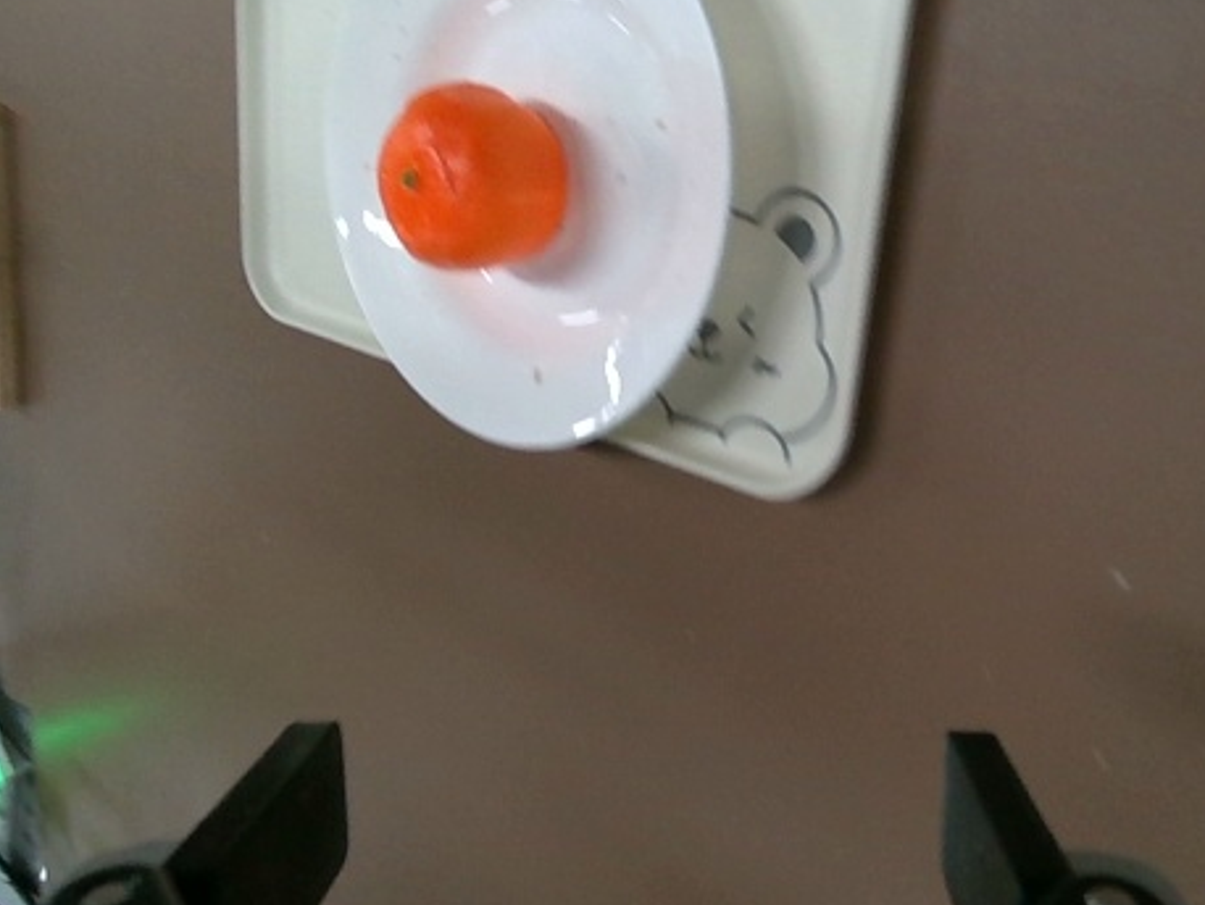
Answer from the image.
Query: Let's figure out how wide the orange is. (in centimetres) Tell me briefly.
Result: I'd put it at 7.3 cm.
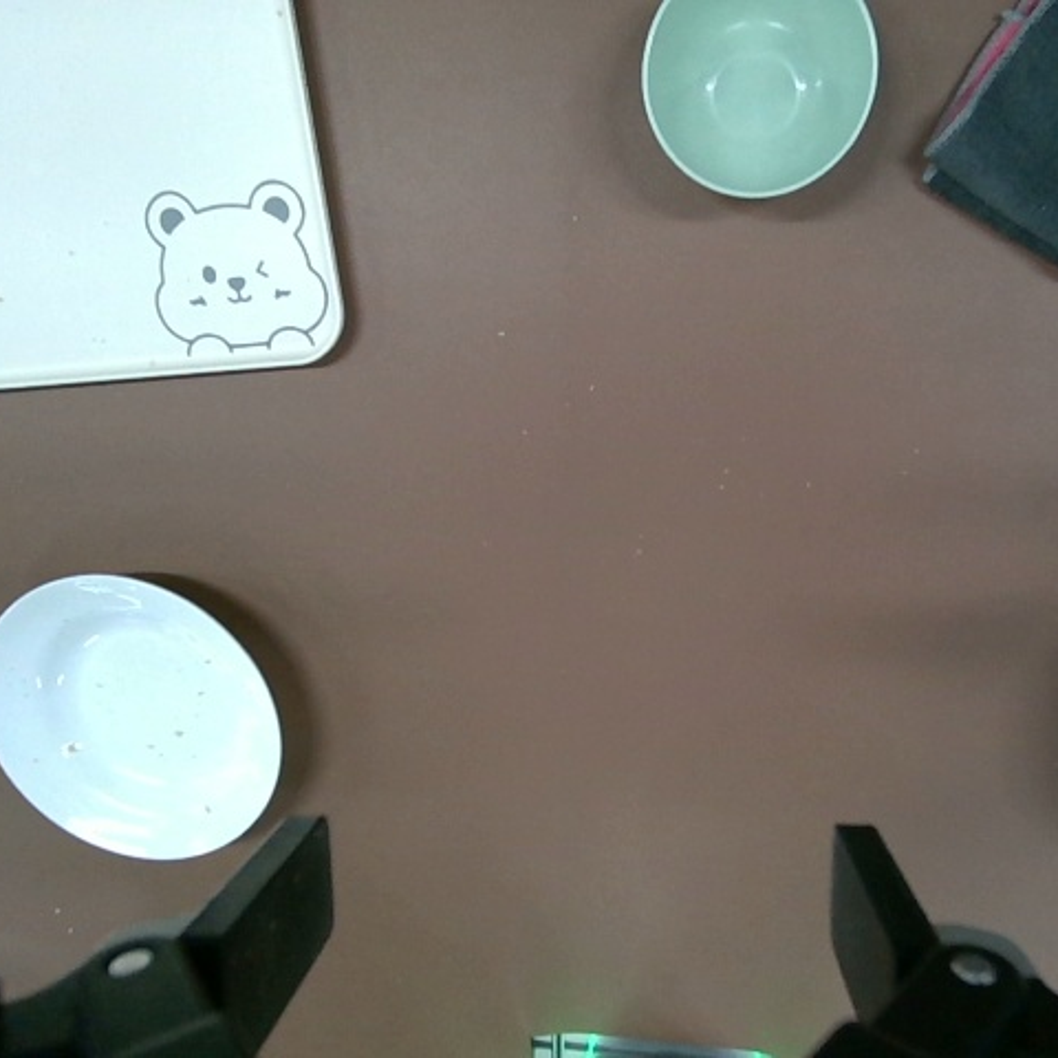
Query: Let's figure out how wide the plate at (x=126, y=715) is. (in centimetres) Tell me briefly.
Result: I'd put it at 22.3 cm.
